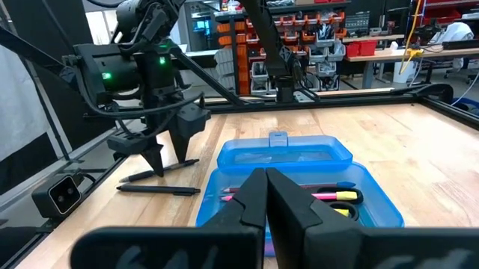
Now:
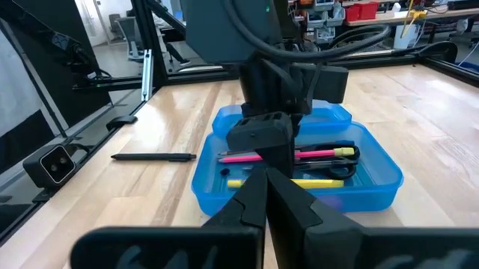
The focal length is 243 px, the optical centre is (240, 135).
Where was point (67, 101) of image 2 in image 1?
[74, 125]
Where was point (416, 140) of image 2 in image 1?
[416, 181]
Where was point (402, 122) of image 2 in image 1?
[402, 161]
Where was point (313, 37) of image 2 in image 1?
[314, 70]
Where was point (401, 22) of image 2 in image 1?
[399, 59]
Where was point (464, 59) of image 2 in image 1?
[462, 95]
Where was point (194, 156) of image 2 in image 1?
[198, 190]
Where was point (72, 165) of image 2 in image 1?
[78, 195]
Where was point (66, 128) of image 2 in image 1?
[70, 151]
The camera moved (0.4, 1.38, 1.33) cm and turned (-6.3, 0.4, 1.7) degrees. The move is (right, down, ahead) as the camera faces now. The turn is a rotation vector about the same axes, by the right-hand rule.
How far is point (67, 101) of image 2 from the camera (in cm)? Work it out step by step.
Same point in image 1: (74, 125)
Lens distortion: small
Without the rotation = (74, 125) rotated by (6.3, -0.4, -1.7) degrees = (69, 103)
Parallax in x = 69 - 67 = 2 px, too small to triangulate
Depth ≈ 235.0 cm
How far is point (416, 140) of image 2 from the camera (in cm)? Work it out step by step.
Same point in image 1: (416, 181)
Lens distortion: small
Without the rotation = (416, 181) rotated by (6.3, -0.4, -1.7) degrees = (412, 149)
Parallax in y = 149 - 140 = 9 px, too small to triangulate
Depth ≈ 34.9 cm
